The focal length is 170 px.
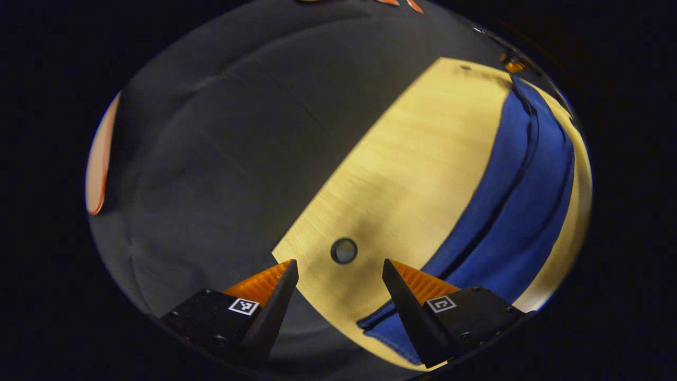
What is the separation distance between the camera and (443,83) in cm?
27.9

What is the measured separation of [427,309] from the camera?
6.2 centimetres

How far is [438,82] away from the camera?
11.32 inches

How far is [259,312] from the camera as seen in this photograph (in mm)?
64

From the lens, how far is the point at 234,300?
0.064 meters

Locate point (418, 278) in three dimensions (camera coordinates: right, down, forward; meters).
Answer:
(0.062, 0.075, 0.105)

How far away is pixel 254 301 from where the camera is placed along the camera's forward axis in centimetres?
7.3

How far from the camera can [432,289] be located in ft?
0.282

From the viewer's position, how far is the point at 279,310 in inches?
3.26

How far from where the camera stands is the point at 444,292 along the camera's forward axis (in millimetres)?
79
